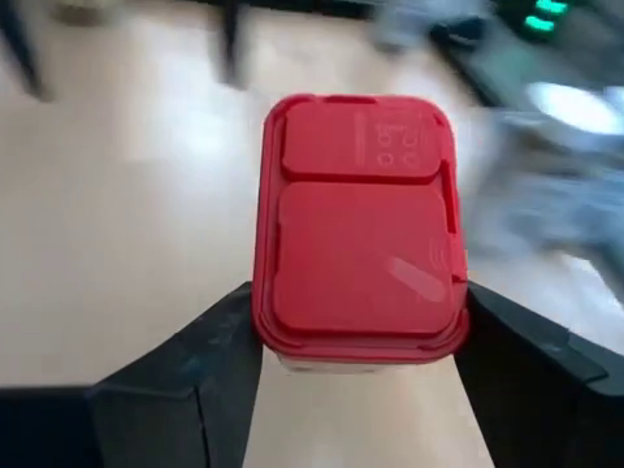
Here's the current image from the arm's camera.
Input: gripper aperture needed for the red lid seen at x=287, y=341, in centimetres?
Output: roughly 4.4 centimetres
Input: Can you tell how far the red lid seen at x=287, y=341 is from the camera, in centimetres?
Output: roughly 8.4 centimetres
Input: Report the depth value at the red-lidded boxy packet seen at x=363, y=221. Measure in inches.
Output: roughly 3.5 inches
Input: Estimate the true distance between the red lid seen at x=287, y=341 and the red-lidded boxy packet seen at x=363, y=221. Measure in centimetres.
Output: roughly 2.9 centimetres
